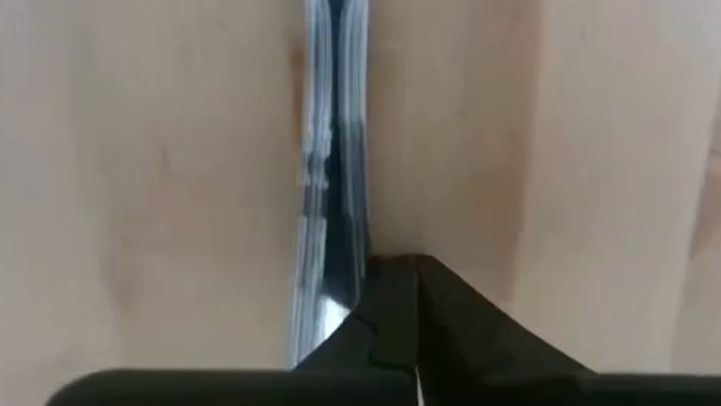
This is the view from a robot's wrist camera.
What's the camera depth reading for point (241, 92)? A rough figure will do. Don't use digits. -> four inches
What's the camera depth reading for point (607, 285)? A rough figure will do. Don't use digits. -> four inches
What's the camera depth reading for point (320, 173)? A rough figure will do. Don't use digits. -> four inches
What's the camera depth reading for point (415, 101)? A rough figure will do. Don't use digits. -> four inches
